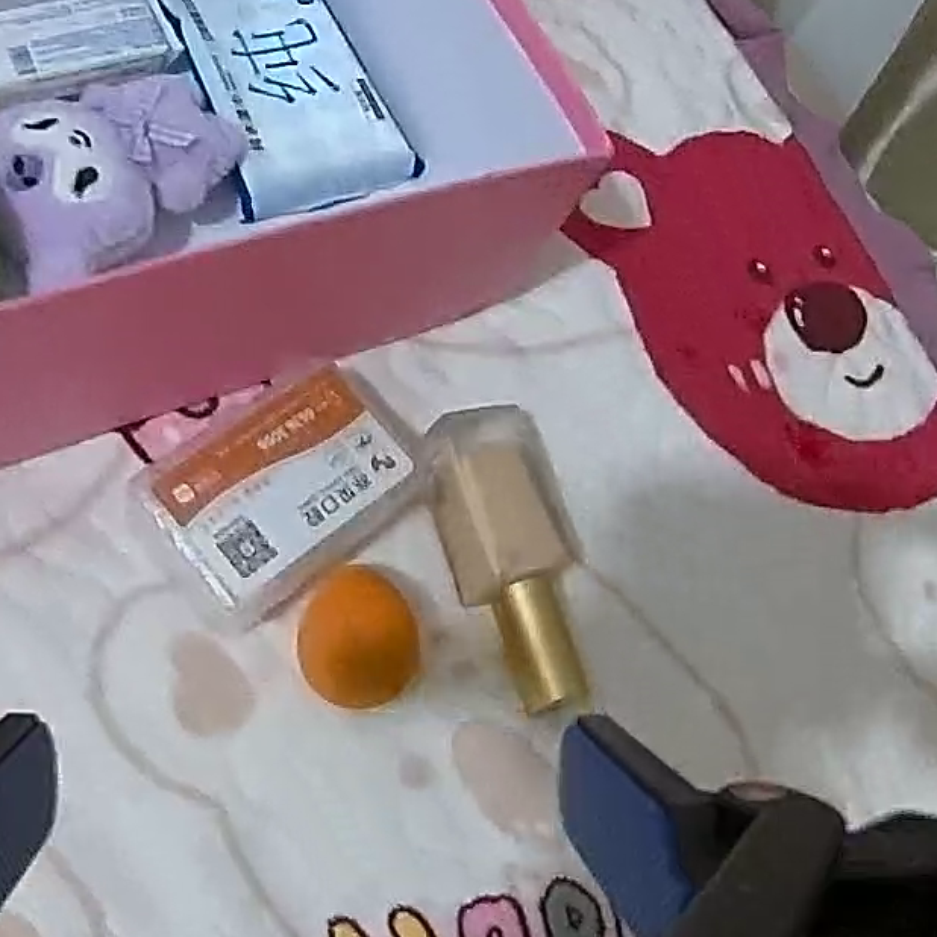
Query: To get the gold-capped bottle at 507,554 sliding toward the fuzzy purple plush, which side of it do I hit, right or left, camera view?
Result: Right
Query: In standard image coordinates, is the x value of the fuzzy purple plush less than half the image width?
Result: Yes
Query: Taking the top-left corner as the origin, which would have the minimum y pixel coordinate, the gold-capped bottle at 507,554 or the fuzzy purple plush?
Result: The fuzzy purple plush
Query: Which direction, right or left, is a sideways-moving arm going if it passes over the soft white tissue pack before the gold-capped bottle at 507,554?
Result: Right
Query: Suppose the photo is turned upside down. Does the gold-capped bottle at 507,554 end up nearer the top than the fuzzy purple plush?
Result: Yes
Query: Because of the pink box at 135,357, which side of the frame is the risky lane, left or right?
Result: Left
